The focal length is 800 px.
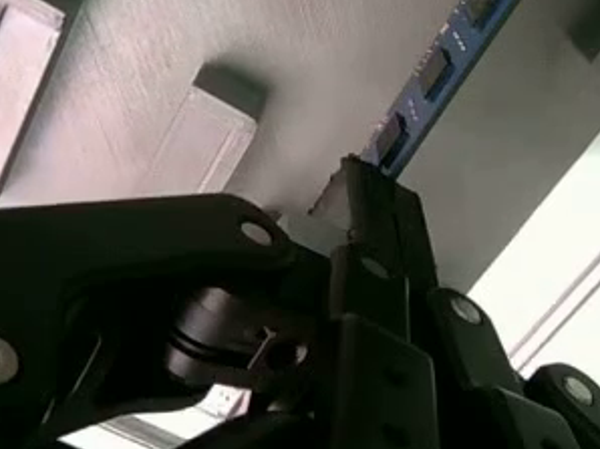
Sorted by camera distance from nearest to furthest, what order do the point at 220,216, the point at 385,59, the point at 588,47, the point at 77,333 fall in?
the point at 77,333, the point at 220,216, the point at 588,47, the point at 385,59

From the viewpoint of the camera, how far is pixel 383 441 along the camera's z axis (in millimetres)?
83

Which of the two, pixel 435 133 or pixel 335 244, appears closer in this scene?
pixel 335 244

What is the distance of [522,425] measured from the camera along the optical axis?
0.096m

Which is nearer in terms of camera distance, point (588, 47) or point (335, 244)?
point (335, 244)

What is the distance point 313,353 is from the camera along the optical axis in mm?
104

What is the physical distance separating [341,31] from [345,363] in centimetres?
10.9

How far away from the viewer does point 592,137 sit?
0.194 metres

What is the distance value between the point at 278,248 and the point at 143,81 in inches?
3.37

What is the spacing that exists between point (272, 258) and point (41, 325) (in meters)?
0.043

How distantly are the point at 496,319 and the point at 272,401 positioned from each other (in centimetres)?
13.5

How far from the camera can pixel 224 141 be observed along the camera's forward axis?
18.5 centimetres

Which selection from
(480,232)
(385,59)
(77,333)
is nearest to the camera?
(77,333)

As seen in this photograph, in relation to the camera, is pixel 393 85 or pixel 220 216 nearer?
pixel 220 216

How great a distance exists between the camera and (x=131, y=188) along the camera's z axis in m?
0.203

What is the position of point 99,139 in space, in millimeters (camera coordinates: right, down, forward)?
(-49, -21, 198)

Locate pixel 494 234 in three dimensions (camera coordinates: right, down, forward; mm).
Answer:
(51, 3, 207)

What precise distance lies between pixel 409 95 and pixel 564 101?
0.047 m

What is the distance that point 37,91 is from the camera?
0.608 feet

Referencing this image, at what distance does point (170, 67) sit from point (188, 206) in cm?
8.2

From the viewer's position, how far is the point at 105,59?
189 millimetres

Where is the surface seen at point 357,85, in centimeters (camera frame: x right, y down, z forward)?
(1.4, -3.2, 18.9)

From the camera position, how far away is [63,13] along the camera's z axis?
17.3 cm
